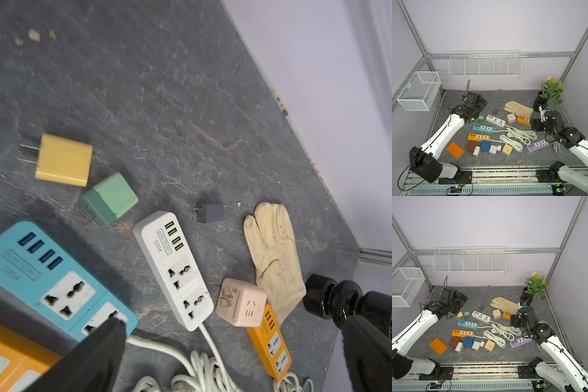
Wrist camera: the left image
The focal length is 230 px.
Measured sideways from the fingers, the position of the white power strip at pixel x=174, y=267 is 7.1 cm left.
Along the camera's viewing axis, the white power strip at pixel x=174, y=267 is 30.1 cm out.
